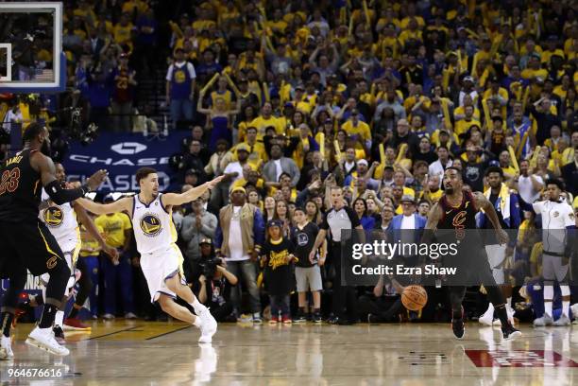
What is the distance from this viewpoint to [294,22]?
74.9 ft

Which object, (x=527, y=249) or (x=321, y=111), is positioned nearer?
(x=527, y=249)

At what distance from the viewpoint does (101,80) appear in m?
21.3

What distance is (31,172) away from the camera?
1007cm

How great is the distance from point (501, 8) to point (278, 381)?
56.7ft

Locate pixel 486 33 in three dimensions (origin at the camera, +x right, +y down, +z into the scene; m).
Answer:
(4.62, -3.71, 22.45)

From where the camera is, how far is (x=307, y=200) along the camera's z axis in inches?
666

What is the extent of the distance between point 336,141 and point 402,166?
1418 millimetres

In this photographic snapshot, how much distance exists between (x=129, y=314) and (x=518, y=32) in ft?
38.3

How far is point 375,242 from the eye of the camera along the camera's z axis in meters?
15.9

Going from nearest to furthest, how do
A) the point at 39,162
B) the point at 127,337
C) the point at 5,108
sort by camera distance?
the point at 39,162, the point at 127,337, the point at 5,108

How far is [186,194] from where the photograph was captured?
438 inches

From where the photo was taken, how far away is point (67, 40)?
22641 mm

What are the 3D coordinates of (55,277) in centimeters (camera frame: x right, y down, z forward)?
(-248, 90, 1023)

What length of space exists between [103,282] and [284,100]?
5.93m

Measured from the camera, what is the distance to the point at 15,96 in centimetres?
1798

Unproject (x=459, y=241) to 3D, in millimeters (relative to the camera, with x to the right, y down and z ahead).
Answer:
(2372, 677, 13391)

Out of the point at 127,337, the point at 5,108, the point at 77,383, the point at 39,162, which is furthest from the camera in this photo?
the point at 5,108

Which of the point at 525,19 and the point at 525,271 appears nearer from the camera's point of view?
the point at 525,271

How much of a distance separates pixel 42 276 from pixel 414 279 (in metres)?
6.12

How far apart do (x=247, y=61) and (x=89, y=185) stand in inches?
429

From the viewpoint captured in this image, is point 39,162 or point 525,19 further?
point 525,19

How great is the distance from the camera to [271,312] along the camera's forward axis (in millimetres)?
15938
